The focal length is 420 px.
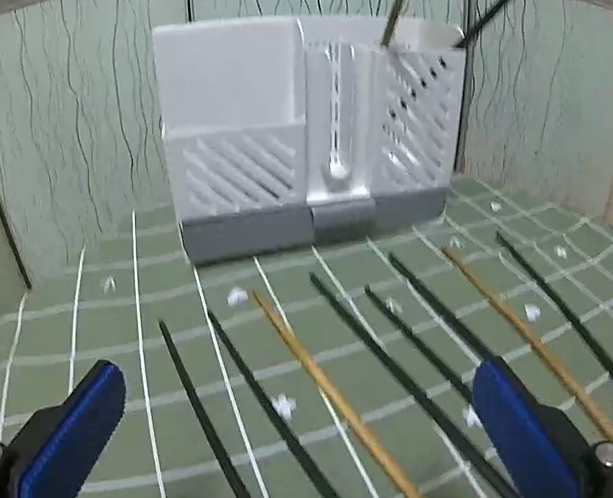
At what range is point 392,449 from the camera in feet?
0.648

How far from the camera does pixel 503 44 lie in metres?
0.606

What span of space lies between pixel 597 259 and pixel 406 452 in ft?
0.938

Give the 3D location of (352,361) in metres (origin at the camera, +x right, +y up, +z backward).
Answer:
(0.028, -0.068, -0.247)

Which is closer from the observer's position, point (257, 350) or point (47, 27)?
point (257, 350)

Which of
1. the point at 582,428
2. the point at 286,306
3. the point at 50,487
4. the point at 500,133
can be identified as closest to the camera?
the point at 50,487

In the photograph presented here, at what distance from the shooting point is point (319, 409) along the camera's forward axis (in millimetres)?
219

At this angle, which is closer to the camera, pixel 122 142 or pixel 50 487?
pixel 50 487

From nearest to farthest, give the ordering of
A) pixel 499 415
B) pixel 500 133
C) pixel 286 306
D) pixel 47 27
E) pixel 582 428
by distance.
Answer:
1. pixel 499 415
2. pixel 582 428
3. pixel 286 306
4. pixel 47 27
5. pixel 500 133

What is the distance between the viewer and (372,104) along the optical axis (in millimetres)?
304

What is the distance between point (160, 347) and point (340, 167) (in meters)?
0.191

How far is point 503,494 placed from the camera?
17.0 cm

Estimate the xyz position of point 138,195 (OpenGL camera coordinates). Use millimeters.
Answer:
(-306, 97, -726)

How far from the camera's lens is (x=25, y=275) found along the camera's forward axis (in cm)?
79.7

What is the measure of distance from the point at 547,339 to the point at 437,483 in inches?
5.46

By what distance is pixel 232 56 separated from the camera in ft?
0.907

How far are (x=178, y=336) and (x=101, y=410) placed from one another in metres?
0.178

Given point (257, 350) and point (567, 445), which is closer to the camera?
point (567, 445)

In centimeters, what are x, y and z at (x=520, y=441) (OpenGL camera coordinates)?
(4.9, -4.4, -8.0)

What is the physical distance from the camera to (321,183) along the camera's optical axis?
33.4cm

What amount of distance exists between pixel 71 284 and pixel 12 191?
56.7 cm

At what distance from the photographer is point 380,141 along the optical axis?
323mm
